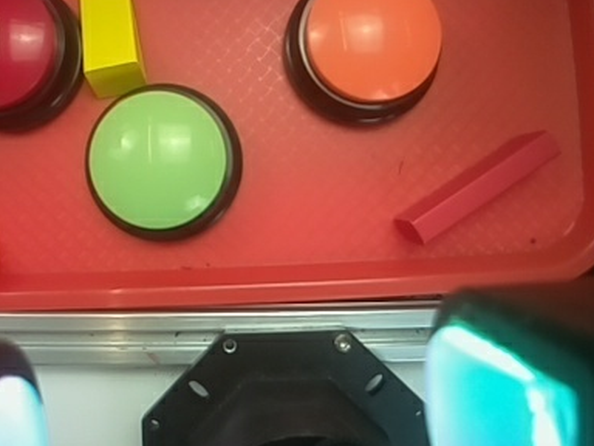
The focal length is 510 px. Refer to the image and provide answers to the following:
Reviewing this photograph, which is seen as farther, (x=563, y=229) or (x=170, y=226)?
(x=563, y=229)

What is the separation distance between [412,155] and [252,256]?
10.9cm

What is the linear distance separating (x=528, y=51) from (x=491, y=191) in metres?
0.10

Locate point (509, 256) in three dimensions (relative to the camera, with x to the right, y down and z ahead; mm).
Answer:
(125, 19, 311)

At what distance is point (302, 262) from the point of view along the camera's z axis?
0.30 meters

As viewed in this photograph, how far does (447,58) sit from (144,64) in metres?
0.18

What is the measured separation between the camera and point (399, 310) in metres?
0.29

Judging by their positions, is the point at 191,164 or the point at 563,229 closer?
the point at 191,164

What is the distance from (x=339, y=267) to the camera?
0.30 meters

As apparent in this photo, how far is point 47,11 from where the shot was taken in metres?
0.25

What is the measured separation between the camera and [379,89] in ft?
0.87

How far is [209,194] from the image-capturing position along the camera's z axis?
0.848 feet

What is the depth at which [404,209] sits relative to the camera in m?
0.30

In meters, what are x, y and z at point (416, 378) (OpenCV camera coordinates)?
(0.066, 0.086, 0.293)

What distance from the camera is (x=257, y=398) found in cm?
25.1

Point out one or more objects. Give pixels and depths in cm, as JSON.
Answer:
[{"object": "orange button", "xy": [365, 41], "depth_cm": 26.1}, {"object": "red tray", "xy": [280, 251], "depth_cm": 29.5}, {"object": "yellow wedge", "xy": [112, 37], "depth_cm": 26.2}]
